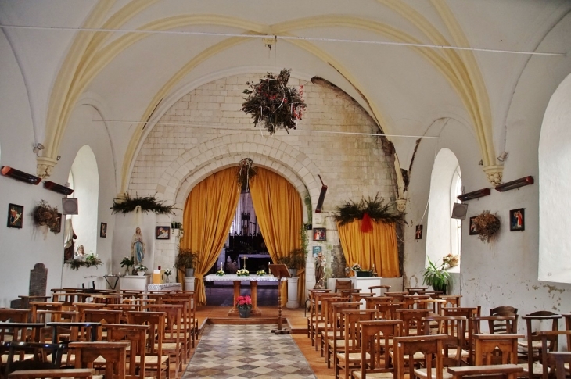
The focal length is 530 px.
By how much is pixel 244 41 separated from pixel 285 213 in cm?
477

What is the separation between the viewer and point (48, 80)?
334 inches

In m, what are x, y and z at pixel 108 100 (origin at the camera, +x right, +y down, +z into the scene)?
(-3.94, -1.98, 11.73)

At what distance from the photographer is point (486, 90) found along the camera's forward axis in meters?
8.74

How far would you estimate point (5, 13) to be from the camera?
7422 mm

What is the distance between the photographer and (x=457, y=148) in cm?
1080

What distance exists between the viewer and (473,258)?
9.90 meters

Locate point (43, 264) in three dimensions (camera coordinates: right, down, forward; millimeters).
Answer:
(-4092, 1269, 8922)

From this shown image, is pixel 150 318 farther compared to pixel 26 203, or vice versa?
pixel 26 203

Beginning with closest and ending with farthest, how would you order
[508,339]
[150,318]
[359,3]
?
[508,339] → [150,318] → [359,3]

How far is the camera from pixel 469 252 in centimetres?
1008

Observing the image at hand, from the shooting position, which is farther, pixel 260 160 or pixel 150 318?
pixel 260 160

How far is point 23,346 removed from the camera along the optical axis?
11.5ft

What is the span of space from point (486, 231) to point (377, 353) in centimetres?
448

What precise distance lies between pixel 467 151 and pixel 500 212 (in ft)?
5.85

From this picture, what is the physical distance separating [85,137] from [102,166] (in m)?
1.21

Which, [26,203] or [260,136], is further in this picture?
[260,136]

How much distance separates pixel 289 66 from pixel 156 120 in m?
3.77

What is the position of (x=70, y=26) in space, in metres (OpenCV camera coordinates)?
(-3.27, -2.49, 8.03)

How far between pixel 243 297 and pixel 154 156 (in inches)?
182

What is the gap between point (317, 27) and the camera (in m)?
11.2

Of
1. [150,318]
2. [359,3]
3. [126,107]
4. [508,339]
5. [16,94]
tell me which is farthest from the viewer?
[126,107]

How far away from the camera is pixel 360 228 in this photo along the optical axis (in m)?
13.5
